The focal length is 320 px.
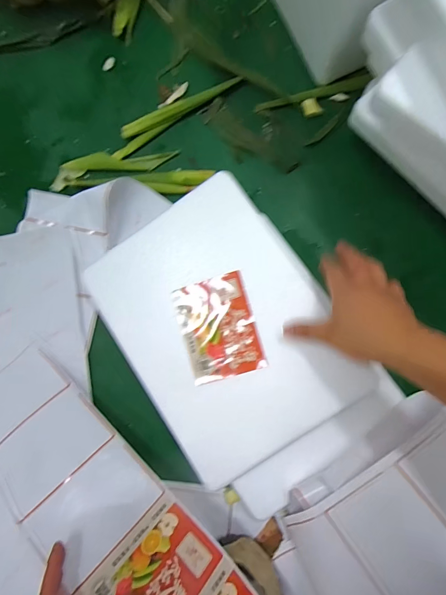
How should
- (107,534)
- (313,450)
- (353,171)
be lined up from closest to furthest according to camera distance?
(107,534), (313,450), (353,171)

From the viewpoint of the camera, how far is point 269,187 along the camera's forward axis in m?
0.481

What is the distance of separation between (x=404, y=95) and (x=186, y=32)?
381 millimetres

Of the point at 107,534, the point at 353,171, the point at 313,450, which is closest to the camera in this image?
the point at 107,534

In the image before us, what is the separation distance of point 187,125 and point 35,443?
1.653 feet

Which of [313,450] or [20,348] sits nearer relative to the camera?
[313,450]

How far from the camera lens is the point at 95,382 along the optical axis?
47.9cm

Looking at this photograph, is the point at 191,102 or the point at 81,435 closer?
the point at 81,435

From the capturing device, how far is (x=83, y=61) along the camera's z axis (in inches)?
19.69

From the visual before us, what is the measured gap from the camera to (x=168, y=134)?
50.6 cm

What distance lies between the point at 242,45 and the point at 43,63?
1.020 ft

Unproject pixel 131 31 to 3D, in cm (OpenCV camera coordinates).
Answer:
(-14.4, -41.9, 50.6)

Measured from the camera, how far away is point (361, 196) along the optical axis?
472 mm

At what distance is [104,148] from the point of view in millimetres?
502

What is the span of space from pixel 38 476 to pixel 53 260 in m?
0.294

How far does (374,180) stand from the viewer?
0.467 metres

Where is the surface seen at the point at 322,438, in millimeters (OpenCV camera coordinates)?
(133, 187, 426)

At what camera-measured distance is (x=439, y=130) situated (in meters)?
0.307

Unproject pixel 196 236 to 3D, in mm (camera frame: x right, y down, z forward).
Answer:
(-36, -82, 435)

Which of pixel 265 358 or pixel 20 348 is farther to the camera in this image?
pixel 20 348

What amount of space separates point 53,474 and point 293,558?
33.8cm

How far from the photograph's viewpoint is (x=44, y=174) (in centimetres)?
50.8

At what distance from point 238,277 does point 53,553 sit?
36.1 centimetres
